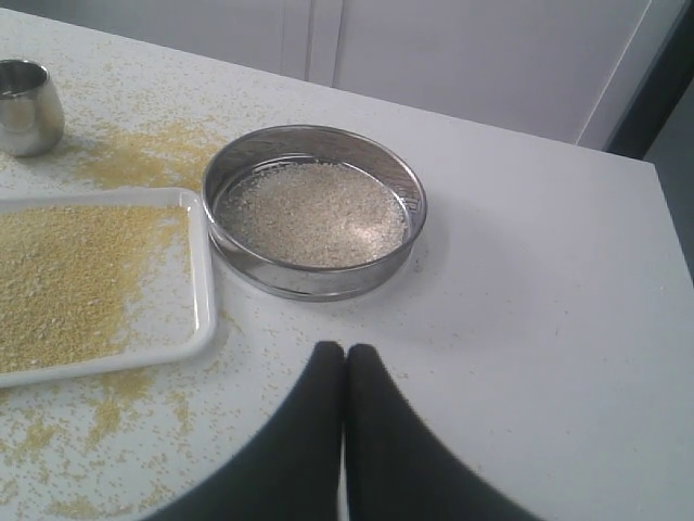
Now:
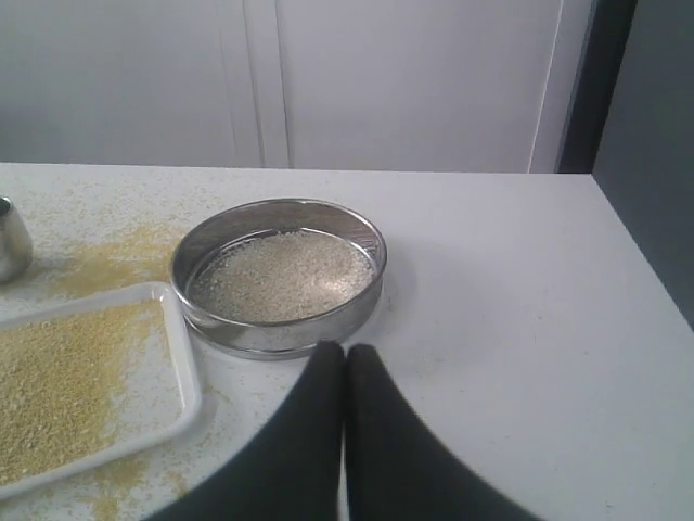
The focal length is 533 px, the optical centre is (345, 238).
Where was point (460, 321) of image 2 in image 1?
[484, 299]
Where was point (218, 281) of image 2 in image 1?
[247, 202]
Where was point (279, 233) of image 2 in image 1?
[316, 162]
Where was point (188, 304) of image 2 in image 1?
[213, 222]
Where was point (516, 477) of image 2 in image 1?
[508, 471]
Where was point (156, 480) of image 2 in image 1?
[160, 397]
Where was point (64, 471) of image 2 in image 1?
[72, 371]
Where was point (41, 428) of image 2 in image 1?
[55, 321]
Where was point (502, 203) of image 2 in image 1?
[554, 177]
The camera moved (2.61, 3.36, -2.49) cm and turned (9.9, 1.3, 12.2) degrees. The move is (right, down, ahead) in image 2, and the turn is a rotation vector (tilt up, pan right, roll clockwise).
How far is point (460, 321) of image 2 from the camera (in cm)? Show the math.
Same point in image 1: (484, 299)
Lens distortion: small
Corrected for the turn = (484, 299) rotated by (-9.9, -1.3, -12.2) degrees = (495, 363)
Disparity in y = 363 - 321 = 42 px
Pixels from centre = 363 - 238 = 125 px
Depth = (focal length × move down - pixels from centre × move ahead) / disparity = (533 × 3.36 - 125 × (-2.49)) / 42 = (1790.88 - (-311.25)) / 42 = 2102.13 / 42 = 50.1 cm
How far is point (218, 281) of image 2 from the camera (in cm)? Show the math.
Same point in image 1: (247, 202)
Lens distortion: small
Corrected for the turn = (247, 202) rotated by (-9.9, -1.3, -12.2) degrees = (238, 317)
Disparity in y = 317 - 281 = 36 px
Pixels from centre = 317 - 238 = 79 px
Depth = (focal length × move down - pixels from centre × move ahead) / disparity = (533 × 3.36 - 79 × (-2.49)) / 36 = (1790.88 - (-196.71)) / 36 = 1987.59 / 36 = 55.2 cm
